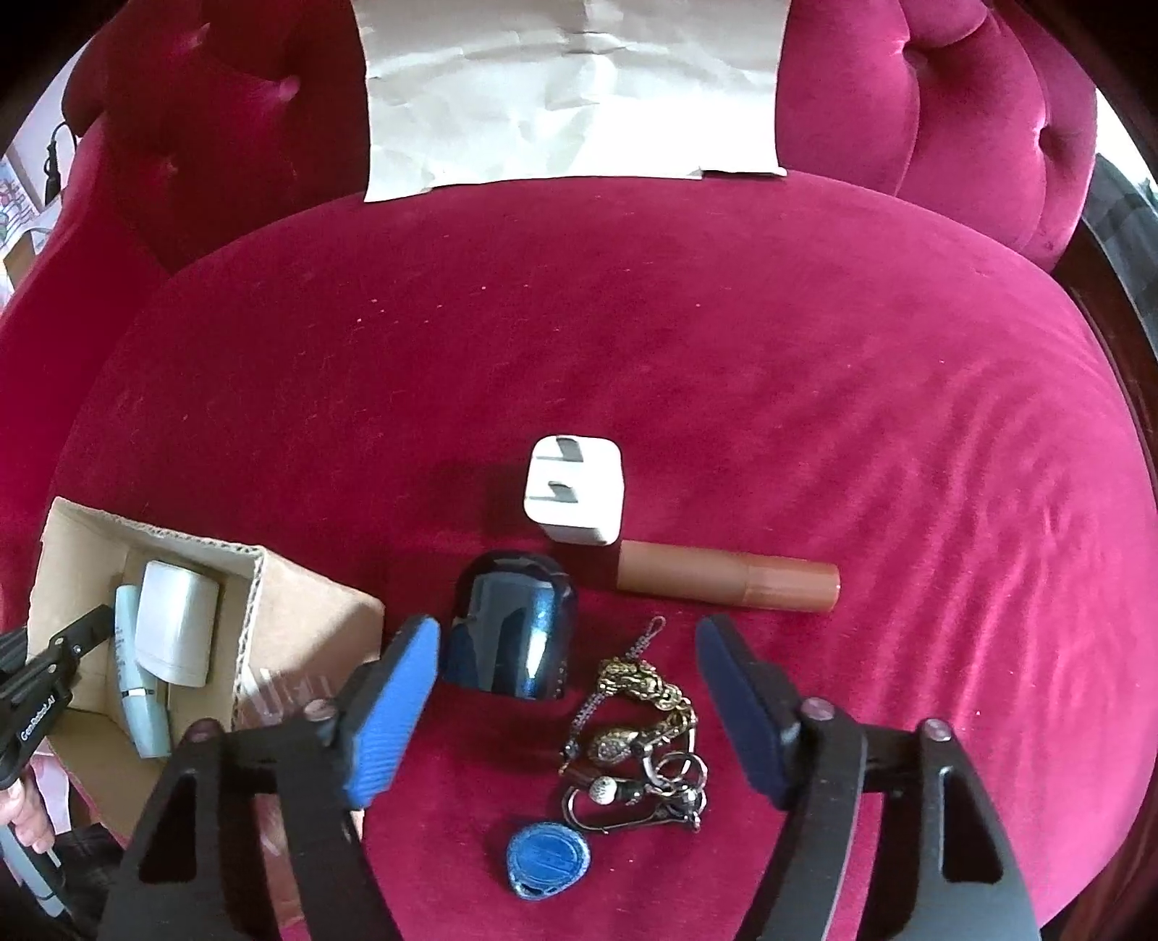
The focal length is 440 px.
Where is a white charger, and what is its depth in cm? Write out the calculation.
Location: (572, 498)
Opposite edges: (526, 485), (623, 494)
Size in pixels = √((623 - 526)² + (494 - 485)²) = 97 px
True size ≈ 2.9 cm
Distance from the camera = focal length · true size / size in pixels = 440 · 2.9 / 97 = 13.2 cm
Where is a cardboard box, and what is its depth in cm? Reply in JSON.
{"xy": [291, 632], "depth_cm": 9.4}
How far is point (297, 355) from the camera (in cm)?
19.9
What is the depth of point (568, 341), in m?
0.180
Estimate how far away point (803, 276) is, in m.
0.183
